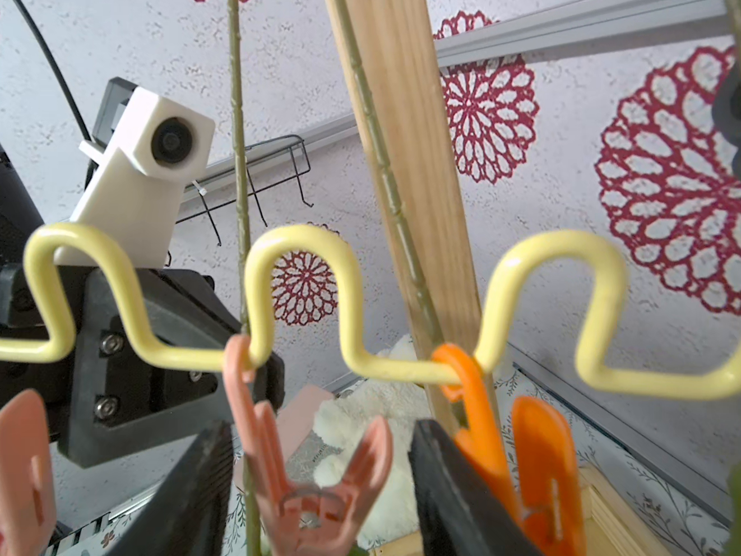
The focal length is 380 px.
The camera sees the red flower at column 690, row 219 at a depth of 0.318 metres.
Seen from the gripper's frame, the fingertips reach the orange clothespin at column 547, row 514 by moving 0.053 metres right, 0.008 metres down and 0.011 metres back.
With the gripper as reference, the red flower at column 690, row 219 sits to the right.
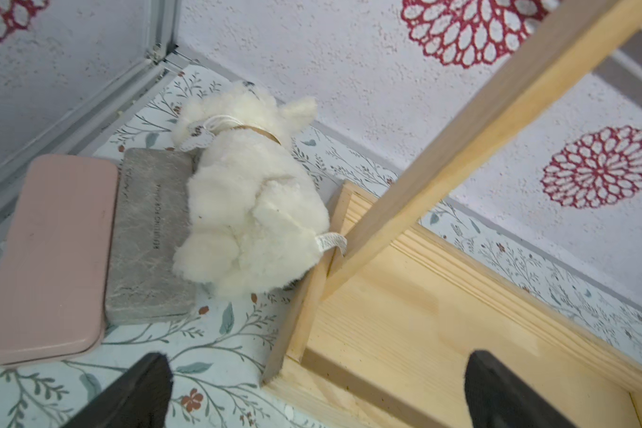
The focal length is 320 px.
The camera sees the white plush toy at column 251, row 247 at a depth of 0.269 metres.
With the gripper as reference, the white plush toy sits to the left.
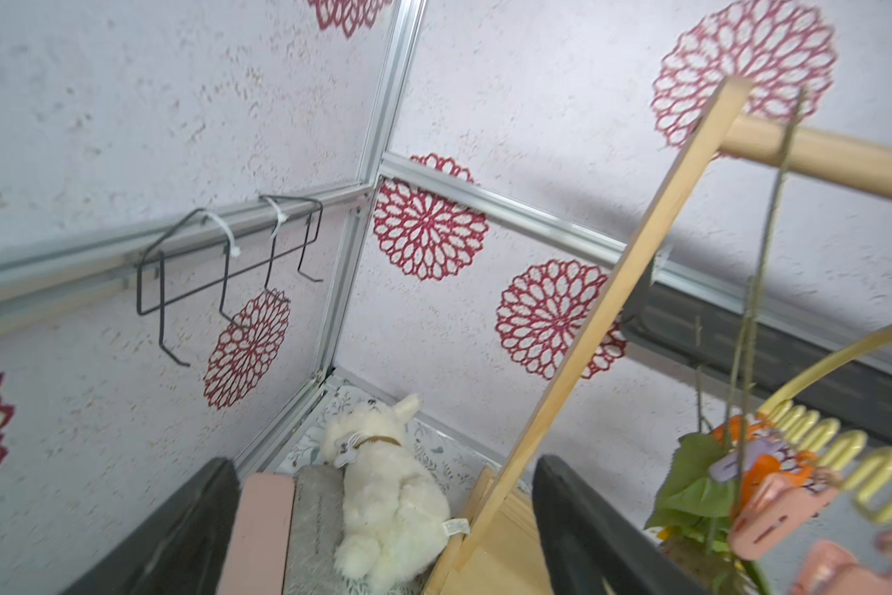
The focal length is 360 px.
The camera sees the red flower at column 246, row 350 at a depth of 0.490 metres.
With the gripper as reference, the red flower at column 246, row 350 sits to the left.
